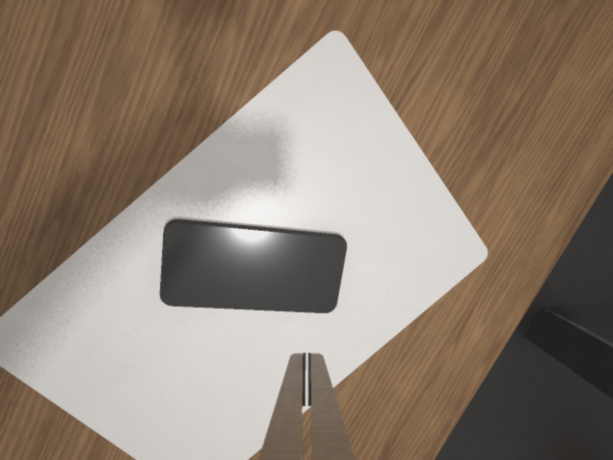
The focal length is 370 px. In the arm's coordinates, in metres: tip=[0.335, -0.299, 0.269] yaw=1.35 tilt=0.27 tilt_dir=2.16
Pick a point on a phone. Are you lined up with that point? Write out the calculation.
Phone: pixel (250, 267)
Going straight down, the gripper lands at: (263, 224)
Error right in the image ≈ -0.013 m
Error up in the image ≈ -0.036 m
Image right, in the arm's axes = (cos(yaw), sin(yaw)) = (cos(1.35), sin(1.35)) = (0.219, 0.976)
Image up, in the arm's axes = (-sin(yaw), cos(yaw)) = (-0.976, 0.219)
Move = error right * image right + error up * image up = -0.013 * (0.219, 0.976) + (-0.036) * (-0.976, 0.219) = (0.032, -0.021) m
Target = tip + move = (0.335, -0.299) + (0.032, -0.021) = (0.367, -0.320) m
Length of the move = sqrt(0.032^2 + (-0.021)^2) = 0.038 m
Lined up (within 0.02 m)? 0.038 >= 0.02, so no
